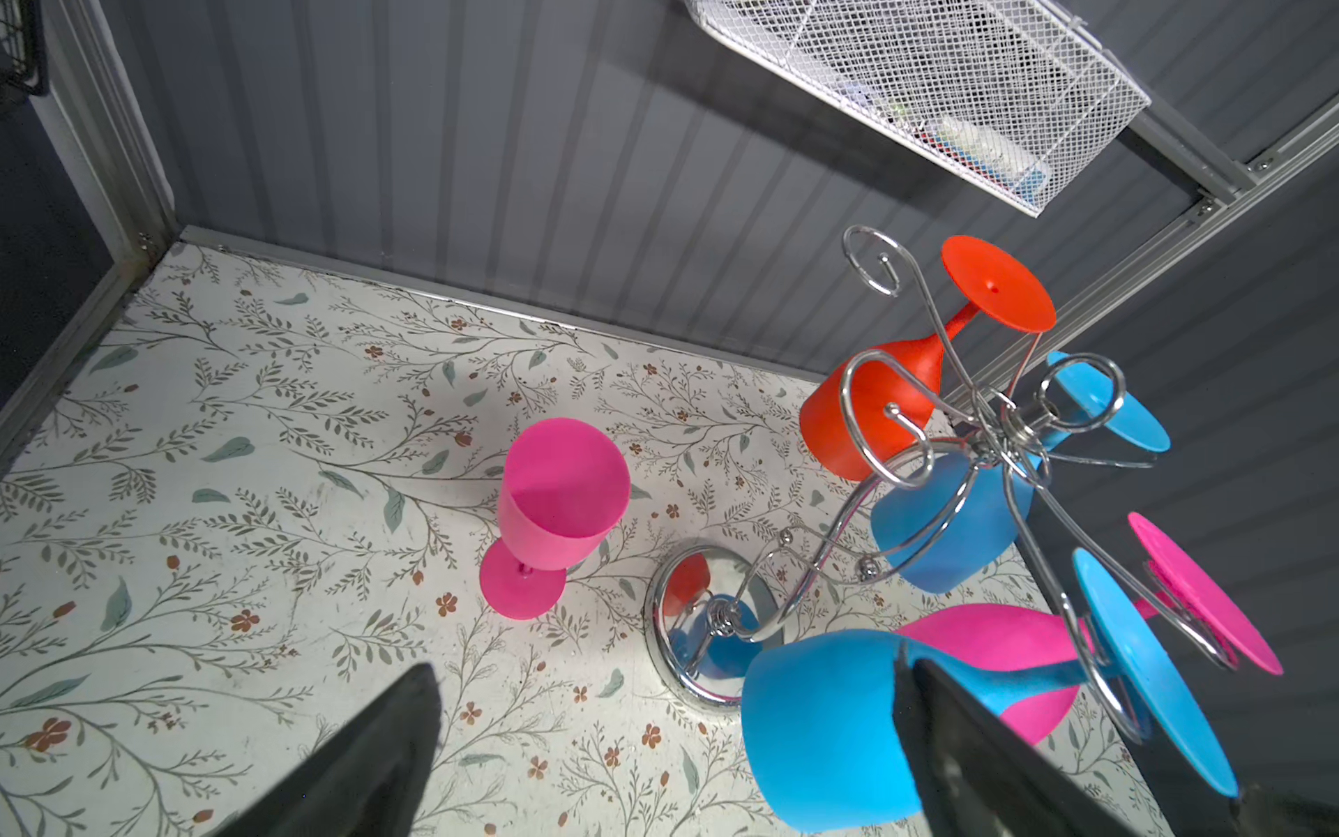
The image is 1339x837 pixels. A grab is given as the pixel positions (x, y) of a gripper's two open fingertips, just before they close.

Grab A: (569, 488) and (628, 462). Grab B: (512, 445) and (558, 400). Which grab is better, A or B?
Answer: A

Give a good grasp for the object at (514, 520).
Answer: [[485, 511], [622, 531]]

